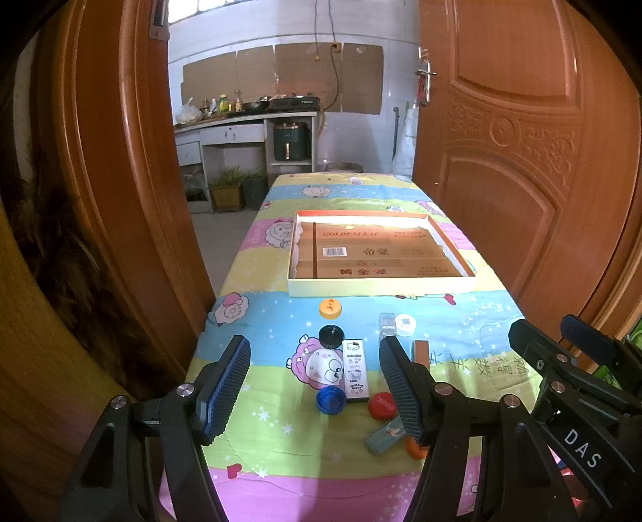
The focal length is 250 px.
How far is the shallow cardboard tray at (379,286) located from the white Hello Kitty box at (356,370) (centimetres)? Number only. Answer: 13.5
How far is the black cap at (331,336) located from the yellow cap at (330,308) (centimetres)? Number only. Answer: 4.5
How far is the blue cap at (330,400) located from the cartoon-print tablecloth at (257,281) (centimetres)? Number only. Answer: 22.4
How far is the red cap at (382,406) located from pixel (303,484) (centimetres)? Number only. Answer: 11.0
